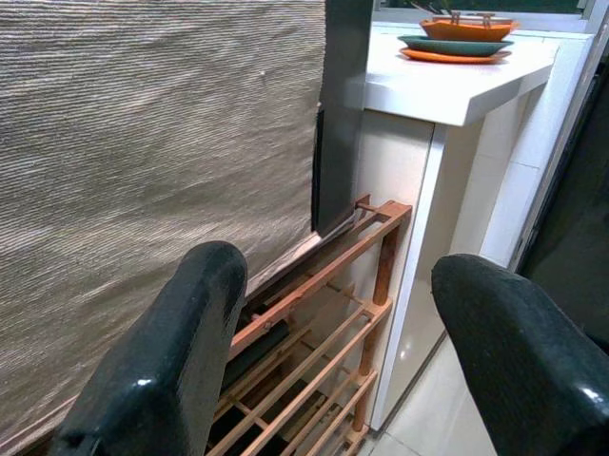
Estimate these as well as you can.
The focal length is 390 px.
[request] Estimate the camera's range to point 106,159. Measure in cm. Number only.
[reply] 20.0
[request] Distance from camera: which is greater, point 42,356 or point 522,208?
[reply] point 522,208
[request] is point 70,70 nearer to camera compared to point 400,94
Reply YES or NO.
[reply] YES
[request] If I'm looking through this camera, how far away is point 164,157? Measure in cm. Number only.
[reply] 22.6
